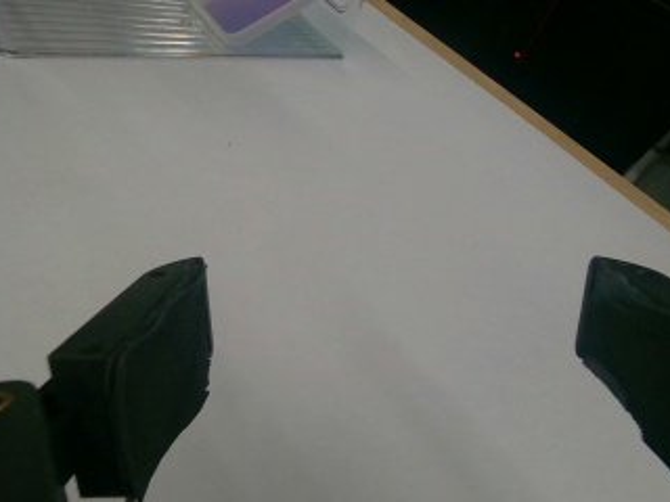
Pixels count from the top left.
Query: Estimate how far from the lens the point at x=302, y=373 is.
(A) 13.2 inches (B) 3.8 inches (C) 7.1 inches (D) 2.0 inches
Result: (C) 7.1 inches
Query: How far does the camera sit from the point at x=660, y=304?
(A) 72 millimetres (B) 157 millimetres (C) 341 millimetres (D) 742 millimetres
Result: (A) 72 millimetres
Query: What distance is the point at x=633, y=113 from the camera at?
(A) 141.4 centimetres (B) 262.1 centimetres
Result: (A) 141.4 centimetres
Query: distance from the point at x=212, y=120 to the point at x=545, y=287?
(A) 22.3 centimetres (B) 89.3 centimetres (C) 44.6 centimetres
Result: (A) 22.3 centimetres
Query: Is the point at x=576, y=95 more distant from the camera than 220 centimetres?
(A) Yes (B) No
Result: (B) No
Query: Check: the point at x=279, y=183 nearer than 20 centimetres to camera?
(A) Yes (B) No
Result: (B) No
